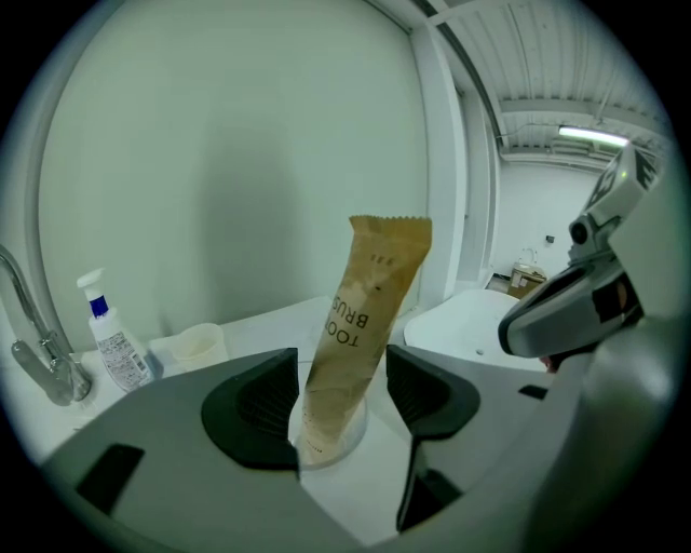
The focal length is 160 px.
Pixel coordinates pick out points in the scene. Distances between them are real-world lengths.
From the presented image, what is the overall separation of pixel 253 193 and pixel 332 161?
24.8 cm

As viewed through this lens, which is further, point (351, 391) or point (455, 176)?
point (455, 176)

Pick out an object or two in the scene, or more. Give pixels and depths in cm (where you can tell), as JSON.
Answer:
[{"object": "cup", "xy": [330, 445]}, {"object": "toothbrush", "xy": [365, 323], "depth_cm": 7.2}]

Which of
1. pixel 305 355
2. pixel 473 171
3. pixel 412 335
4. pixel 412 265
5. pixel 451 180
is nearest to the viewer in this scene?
pixel 412 265

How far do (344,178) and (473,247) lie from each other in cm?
155.2

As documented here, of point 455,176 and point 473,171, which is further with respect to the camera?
point 473,171

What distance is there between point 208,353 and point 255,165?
1.276 ft

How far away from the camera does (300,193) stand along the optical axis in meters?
0.396

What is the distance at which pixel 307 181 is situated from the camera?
15.65 inches

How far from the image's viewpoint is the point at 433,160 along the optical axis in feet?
2.330

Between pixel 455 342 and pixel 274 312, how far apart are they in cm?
66.1

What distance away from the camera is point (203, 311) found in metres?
0.311

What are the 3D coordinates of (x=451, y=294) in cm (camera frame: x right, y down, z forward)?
(68.5, 12.7, 93.2)

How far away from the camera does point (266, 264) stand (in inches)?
15.20

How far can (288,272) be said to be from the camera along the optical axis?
428mm

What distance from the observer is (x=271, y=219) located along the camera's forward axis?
370mm

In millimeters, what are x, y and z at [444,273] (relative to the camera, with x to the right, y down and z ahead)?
(549, -4, 819)

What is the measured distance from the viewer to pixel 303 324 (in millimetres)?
277
